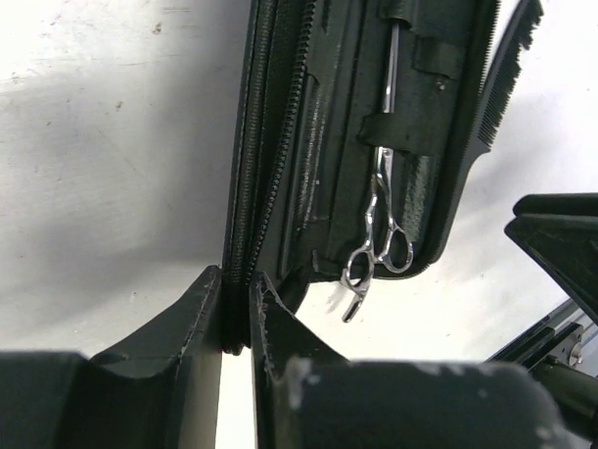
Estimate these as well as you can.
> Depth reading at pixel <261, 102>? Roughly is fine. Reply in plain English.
Maybe 14 centimetres.
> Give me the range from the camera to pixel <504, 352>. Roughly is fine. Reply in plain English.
42 centimetres.
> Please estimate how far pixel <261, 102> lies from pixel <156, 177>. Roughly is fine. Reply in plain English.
I'd say 6 centimetres.
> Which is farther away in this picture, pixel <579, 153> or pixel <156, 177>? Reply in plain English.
It would be pixel <579, 153>.
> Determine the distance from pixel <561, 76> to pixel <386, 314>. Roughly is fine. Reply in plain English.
Around 24 centimetres, point to point.
